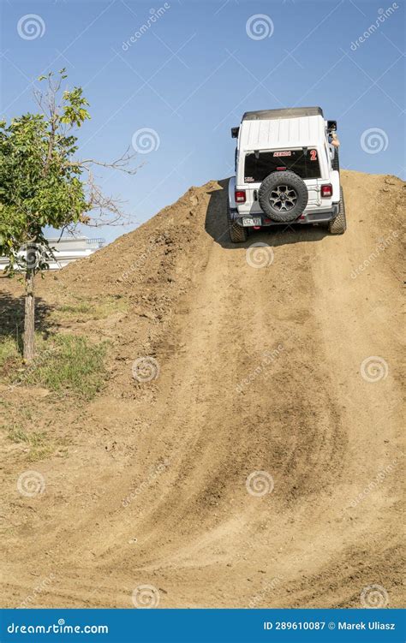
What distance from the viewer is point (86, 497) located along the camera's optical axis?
11.0 meters

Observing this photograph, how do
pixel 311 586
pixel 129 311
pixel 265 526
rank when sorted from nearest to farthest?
pixel 311 586, pixel 265 526, pixel 129 311

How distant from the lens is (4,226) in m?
13.3

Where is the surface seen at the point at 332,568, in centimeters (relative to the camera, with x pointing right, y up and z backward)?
(145, -277, -875)

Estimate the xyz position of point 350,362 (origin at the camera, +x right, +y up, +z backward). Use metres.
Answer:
(2.57, -0.71, -13.58)

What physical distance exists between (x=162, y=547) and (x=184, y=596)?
139 centimetres

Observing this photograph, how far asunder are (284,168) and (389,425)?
7396mm

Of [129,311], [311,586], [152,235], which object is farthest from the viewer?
[152,235]

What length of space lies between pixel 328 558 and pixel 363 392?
4156 millimetres

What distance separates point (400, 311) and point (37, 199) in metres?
7.23

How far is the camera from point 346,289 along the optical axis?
16.3 meters

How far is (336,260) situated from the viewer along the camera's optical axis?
1744cm

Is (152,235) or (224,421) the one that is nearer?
(224,421)

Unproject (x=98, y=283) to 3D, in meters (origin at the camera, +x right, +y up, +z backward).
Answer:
(-2.66, 0.96, -19.81)

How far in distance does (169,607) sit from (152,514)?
97.6 inches

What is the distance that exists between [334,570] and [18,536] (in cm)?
413

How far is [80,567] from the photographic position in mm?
9328

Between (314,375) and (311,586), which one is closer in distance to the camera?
(311,586)

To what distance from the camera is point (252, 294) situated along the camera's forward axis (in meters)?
16.5

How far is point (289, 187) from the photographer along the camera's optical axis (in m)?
16.6

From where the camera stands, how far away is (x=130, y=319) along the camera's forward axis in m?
16.9

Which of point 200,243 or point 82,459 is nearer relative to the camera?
point 82,459

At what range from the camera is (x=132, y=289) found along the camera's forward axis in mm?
18828
